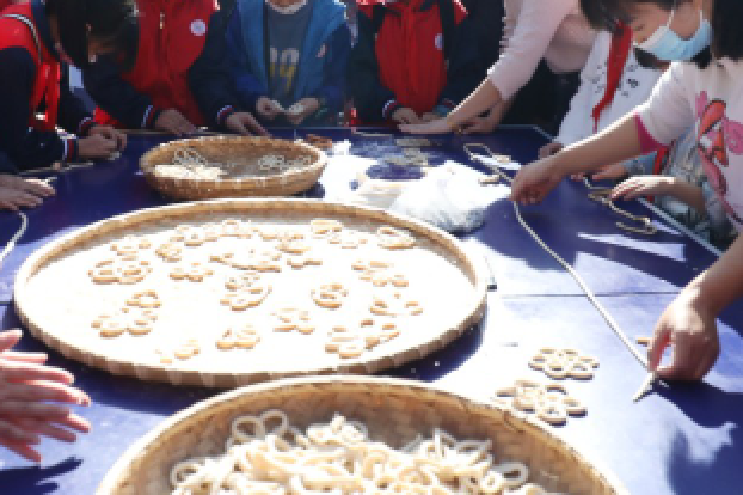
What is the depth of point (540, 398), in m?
1.85
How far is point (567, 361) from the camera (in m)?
2.01
